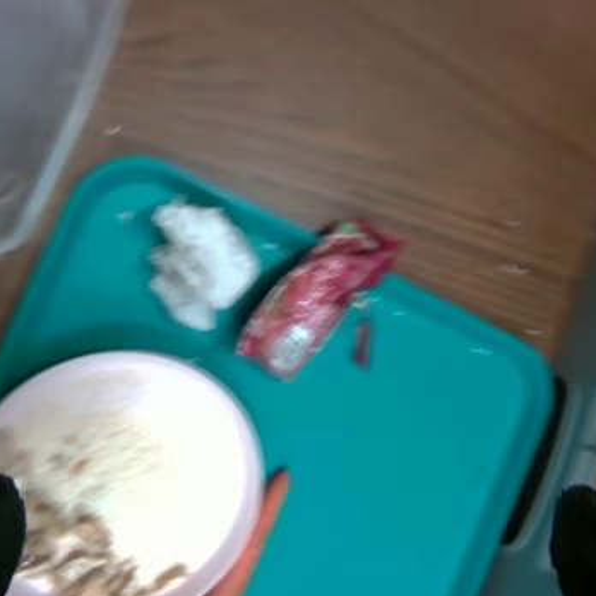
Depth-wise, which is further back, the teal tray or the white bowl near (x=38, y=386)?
teal tray

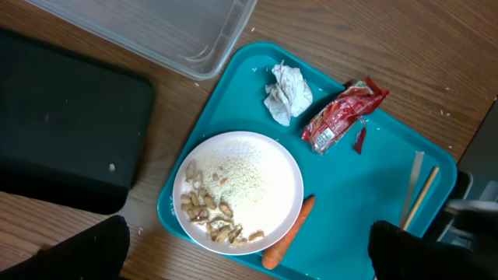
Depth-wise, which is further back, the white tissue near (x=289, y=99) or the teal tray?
teal tray

